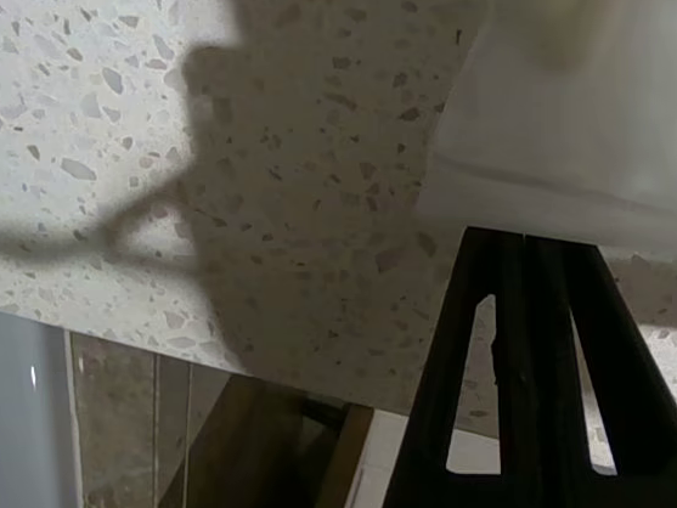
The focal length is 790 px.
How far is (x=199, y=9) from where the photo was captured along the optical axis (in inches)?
5.83

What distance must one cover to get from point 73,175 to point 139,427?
467 mm

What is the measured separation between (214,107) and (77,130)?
31 millimetres

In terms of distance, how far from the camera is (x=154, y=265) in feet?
0.60

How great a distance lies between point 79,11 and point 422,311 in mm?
88

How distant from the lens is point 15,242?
188mm

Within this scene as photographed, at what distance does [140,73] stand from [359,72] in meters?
0.04

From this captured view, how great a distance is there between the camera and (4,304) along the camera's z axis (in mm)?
200

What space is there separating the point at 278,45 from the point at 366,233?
1.60 inches

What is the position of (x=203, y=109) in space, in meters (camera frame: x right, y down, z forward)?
(-0.025, -0.028, 0.158)

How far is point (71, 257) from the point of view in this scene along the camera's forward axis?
187 millimetres

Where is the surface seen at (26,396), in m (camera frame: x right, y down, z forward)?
(-0.211, 0.099, 0.581)

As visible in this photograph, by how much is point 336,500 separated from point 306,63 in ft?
3.61

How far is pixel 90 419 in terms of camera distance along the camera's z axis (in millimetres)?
619

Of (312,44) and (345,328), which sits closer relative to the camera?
(312,44)

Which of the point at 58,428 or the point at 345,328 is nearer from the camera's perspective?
the point at 345,328

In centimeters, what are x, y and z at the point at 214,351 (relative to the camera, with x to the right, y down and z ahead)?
(-2.8, 2.3, 19.1)

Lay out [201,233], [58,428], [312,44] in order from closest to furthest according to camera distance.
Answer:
1. [312,44]
2. [201,233]
3. [58,428]

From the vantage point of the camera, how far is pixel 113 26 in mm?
154

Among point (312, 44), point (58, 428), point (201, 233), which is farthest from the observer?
point (58, 428)

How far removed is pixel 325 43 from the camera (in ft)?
0.47

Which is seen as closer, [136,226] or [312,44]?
[312,44]

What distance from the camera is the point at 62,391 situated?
600 millimetres
